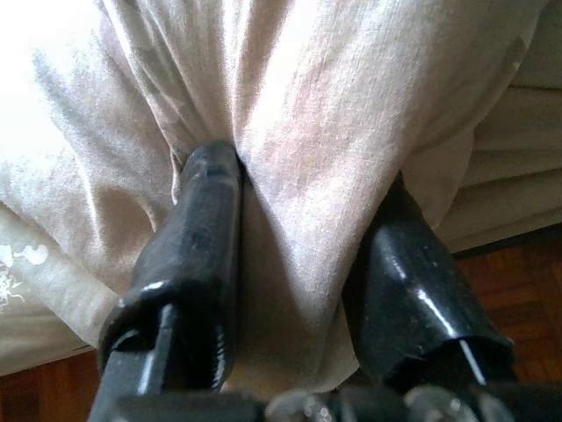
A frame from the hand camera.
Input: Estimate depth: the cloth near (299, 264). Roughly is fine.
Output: About 6 cm.
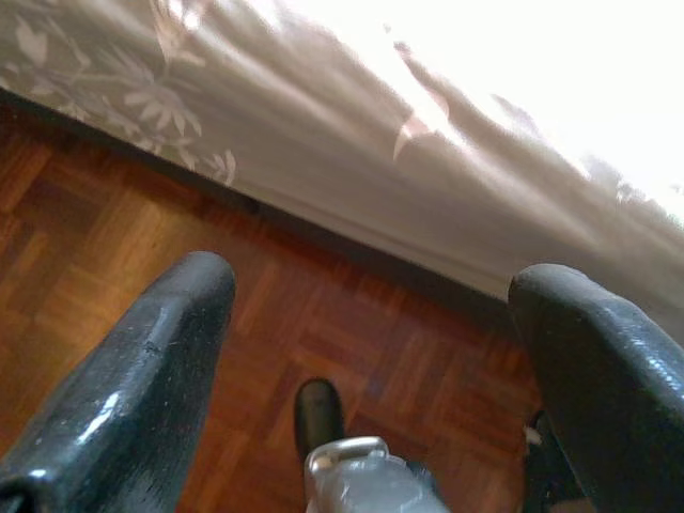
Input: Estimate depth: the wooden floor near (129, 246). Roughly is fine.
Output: About 69 cm.
